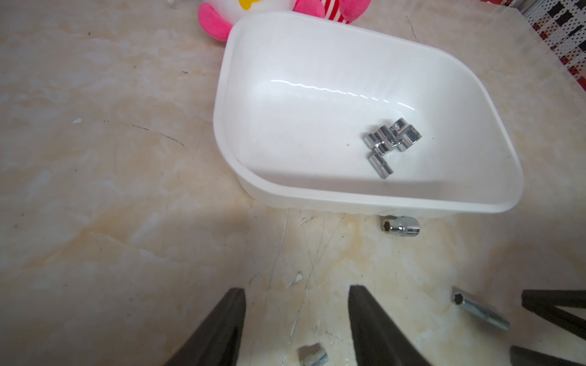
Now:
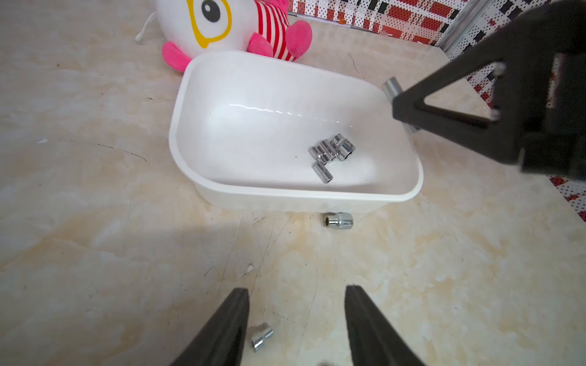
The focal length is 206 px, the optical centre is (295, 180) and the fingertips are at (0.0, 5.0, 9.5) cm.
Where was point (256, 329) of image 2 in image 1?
[308, 350]
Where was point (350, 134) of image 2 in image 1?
[413, 118]
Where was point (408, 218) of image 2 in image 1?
[481, 225]
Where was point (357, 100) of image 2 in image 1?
[428, 76]
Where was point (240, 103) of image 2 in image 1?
[284, 78]
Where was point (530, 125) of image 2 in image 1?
out of view
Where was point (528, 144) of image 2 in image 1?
out of view
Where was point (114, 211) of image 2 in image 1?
[151, 203]
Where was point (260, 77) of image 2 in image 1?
[312, 46]
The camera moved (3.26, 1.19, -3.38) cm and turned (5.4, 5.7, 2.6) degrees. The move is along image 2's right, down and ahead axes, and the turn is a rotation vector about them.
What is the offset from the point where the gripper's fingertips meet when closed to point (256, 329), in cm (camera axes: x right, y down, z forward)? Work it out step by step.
Match in image 1: (308, 350)
Lens distortion: small
Corrected for the turn = (308, 350) rotated by (-5.4, -5.7, -2.6) degrees = (297, 384)
Disparity in y = 384 − 329 = 55 px
Pixels from centre = 384 − 180 = 204 px
Depth = (focal length × move down − pixels from centre × move ahead) / disparity = (206 × 1.19 − 204 × (-3.38)) / 55 = (245.14 − (-689.52)) / 55 = 934.66 / 55 = 17.0 cm
Right of the camera ≈ -3.3 cm
Down from the camera ≈ 11.5 cm
From the fingertips = (right, down, depth) − fingertips = (-3.3, 11.5, 17.0) − (0.0, 5.0, 9.5) = (-3.3, 6.5, 7.5) cm
Is that point where the fingertips would close? no
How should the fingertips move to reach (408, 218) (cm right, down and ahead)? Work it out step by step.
Match in image 1: (481, 225)
Lens distortion: small
Corrected for the turn = (481, 225) rotated by (-5.4, -5.7, -2.6) degrees = (452, 234)
Disparity in x = 452 − 408 = 44 px
Pixels from centre = 452 − 295 = 157 px
Depth = (focal length × move right − pixels from centre × move ahead) / disparity = (206 × 3.26 − 157 × (-3.38)) / 44 = (671.56 − (-530.66)) / 44 = 1202.22 / 44 = 27.3 cm
Right of the camera ≈ 14.9 cm
Down from the camera ≈ 4.7 cm
From the fingertips = (right, down, depth) − fingertips = (14.9, 4.7, 27.3) − (0.0, 5.0, 9.5) = (14.9, -0.3, 17.8) cm
Is that point where the fingertips would close? no
